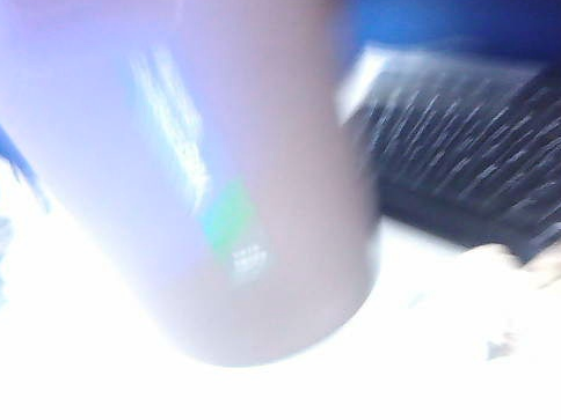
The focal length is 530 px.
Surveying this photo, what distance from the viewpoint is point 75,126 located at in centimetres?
21.1

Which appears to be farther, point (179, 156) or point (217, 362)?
point (217, 362)

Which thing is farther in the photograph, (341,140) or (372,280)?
(372,280)

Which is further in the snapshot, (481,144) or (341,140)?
(481,144)

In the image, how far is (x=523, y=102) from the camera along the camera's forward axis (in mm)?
419

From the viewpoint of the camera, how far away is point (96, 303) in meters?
0.407

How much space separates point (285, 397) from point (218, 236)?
0.343 feet

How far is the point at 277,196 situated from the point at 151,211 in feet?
0.195

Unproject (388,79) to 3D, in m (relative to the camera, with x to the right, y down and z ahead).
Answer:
(0.096, -0.116, 0.474)

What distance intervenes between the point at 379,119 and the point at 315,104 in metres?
0.224

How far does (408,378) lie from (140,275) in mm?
151

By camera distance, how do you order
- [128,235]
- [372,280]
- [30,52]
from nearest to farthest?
[30,52] < [128,235] < [372,280]

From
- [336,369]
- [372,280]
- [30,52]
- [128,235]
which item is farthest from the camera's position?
[372,280]

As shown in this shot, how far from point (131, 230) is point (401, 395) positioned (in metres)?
0.160

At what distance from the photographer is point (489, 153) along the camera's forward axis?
1.260 ft

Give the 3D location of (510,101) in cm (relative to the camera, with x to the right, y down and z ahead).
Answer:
(18.1, -8.6, 42.4)

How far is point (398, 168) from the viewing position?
15.81 inches

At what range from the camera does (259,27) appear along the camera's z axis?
213 mm

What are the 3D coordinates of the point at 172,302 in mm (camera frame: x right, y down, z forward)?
(-57, 49, 277)

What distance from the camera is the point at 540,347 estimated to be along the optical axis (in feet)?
0.893

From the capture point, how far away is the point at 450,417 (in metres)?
0.254

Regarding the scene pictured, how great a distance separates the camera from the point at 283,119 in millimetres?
237

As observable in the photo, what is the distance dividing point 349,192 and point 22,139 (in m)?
0.170
